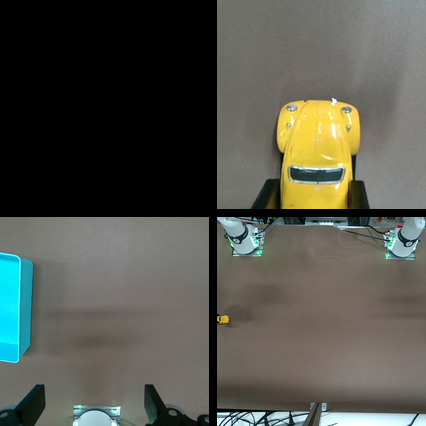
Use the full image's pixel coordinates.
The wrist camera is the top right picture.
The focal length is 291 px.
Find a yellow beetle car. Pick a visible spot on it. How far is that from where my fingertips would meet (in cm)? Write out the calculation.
Where the fingertips would meet: at (316, 196), depth ≈ 16.4 cm
Yellow beetle car: at (316, 172), depth ≈ 14.5 cm
Forward = object depth − fingertip depth = 14.5 − 16.4 = -1.9 cm
Right of the fingertips ≈ 0.1 cm
Down from the fingertips ≈ -1.9 cm
Distance = √(forward² + right² + down²) = √((-1.9)² + 0.1² + (-1.9)²) = 2.7 cm
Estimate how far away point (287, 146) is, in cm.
15.4
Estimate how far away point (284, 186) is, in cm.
14.5
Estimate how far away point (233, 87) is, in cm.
18.0
